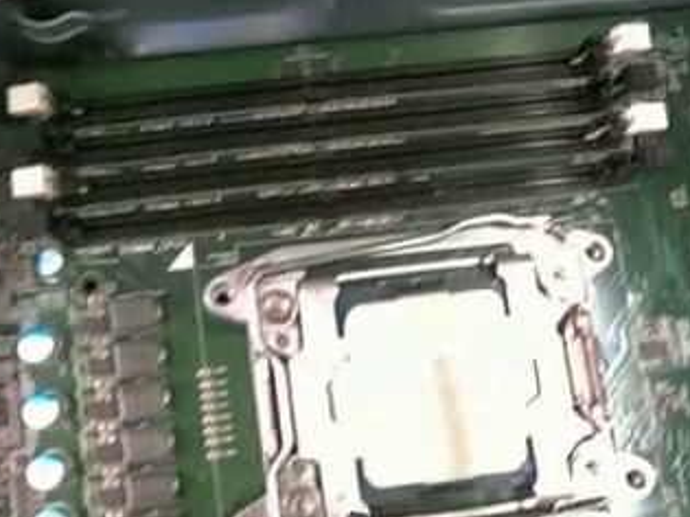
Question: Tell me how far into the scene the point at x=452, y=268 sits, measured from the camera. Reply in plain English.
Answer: Close to 215 mm.

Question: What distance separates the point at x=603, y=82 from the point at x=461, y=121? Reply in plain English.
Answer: They're about 36 mm apart.

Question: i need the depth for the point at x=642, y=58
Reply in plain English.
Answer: Its depth is about 219 mm.

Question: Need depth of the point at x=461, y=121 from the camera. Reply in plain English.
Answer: That's 225 mm.

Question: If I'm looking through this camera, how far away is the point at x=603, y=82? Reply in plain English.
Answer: It's 221 mm away.

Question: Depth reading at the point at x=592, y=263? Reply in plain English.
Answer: That's 225 mm.

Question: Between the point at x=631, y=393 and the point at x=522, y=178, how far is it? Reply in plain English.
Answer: I get 60 mm.

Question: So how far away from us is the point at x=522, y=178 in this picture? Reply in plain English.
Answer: 224 mm.

